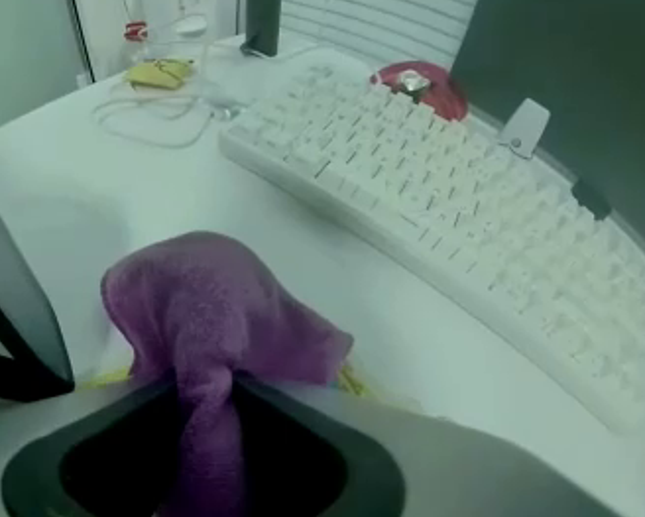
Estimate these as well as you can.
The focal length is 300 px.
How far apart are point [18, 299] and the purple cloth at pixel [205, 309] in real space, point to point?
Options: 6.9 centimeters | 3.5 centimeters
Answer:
6.9 centimeters
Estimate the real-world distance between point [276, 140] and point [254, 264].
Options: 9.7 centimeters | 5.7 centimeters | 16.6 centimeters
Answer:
9.7 centimeters
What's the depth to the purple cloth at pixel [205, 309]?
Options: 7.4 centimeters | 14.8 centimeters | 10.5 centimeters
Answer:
10.5 centimeters
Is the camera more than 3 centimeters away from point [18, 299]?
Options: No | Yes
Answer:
Yes
